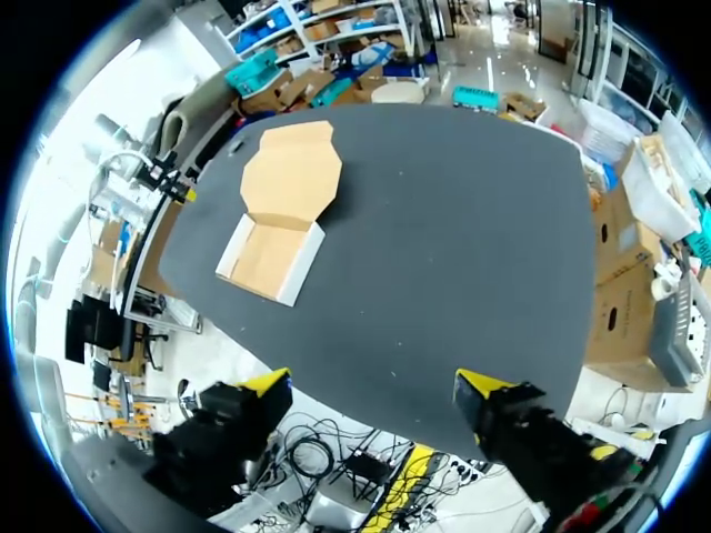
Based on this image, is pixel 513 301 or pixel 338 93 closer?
pixel 513 301

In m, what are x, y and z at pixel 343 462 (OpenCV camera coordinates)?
(-0.122, 0.810, 0.825)

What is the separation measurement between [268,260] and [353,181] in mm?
228

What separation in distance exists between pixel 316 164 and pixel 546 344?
1.501 feet

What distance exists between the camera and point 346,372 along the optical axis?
1.061ft

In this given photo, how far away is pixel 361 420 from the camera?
0.973ft

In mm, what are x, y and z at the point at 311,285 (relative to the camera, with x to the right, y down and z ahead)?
(-99, 3, 381)

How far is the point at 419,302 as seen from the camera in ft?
1.07

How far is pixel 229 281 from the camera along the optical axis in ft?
1.45

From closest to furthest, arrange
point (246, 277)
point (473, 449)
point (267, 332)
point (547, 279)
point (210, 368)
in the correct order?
point (473, 449) < point (547, 279) < point (267, 332) < point (246, 277) < point (210, 368)

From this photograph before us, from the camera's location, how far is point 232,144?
0.66 metres

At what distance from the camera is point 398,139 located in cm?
44.0

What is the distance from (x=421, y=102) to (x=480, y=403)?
1536 millimetres

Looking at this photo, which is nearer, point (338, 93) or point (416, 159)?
point (416, 159)

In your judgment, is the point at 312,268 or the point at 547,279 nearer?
the point at 547,279

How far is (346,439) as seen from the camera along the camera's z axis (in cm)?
86.8

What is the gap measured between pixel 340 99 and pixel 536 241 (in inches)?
77.38

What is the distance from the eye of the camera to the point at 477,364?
0.28 meters

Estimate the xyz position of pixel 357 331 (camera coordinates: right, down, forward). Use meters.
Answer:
(-0.020, 0.070, 0.337)

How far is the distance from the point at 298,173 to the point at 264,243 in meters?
0.16

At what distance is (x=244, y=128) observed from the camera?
713mm

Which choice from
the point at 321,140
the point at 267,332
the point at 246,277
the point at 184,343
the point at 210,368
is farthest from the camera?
the point at 184,343

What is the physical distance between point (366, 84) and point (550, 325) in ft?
6.81
